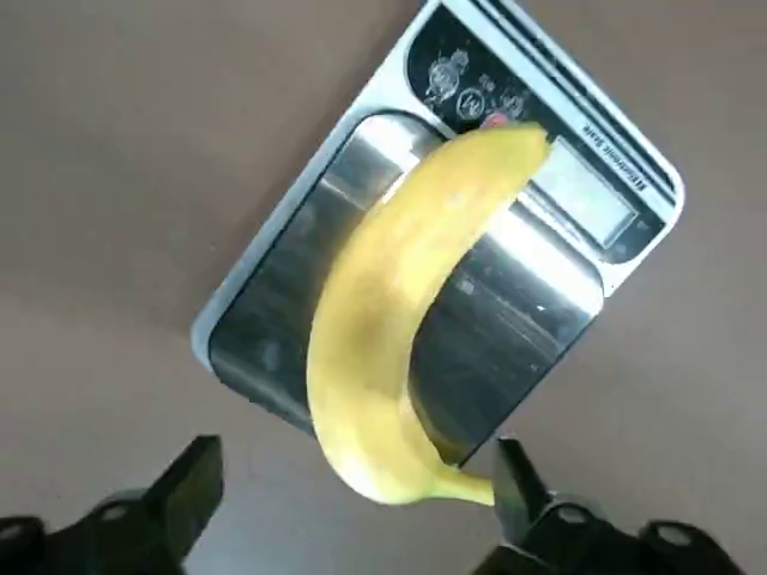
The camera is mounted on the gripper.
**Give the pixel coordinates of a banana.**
column 379, row 313

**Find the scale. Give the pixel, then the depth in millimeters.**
column 273, row 318, 213 millimetres

